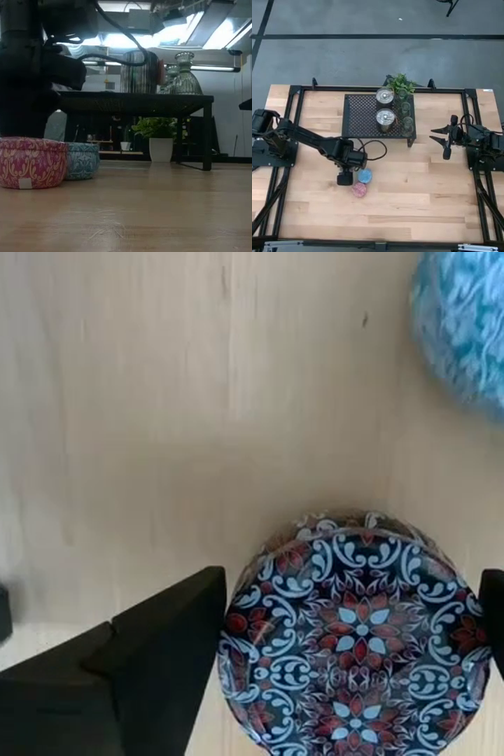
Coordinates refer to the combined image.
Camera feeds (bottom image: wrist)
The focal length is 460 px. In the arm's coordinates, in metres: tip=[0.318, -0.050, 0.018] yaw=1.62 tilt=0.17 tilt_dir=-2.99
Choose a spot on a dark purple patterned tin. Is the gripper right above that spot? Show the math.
Dark purple patterned tin: at (356, 630)
Spot straight below the gripper: (350, 588)
Error right in the image ≈ 0.000 m
Error up in the image ≈ -0.005 m
Image right, in the arm's axes = (cos(yaw), sin(yaw)) = (cos(1.62), sin(1.62)) = (-0.049, 0.999)
Image up, in the arm's axes = (-sin(yaw), cos(yaw)) = (-0.999, -0.049)
Move = error right × image right + error up × image up = 0.000 × (-0.049, 0.999) + (-0.005) × (-0.999, -0.049) = (0.005, 0.000) m
Target = tip + move = (0.318, -0.050) + (0.005, 0.000) = (0.323, -0.050) m
Length of the move = √(0.005² + 0.000²) = 0.005 m
Lined up (within 0.02 m)? 0.005 < 0.02, so yes
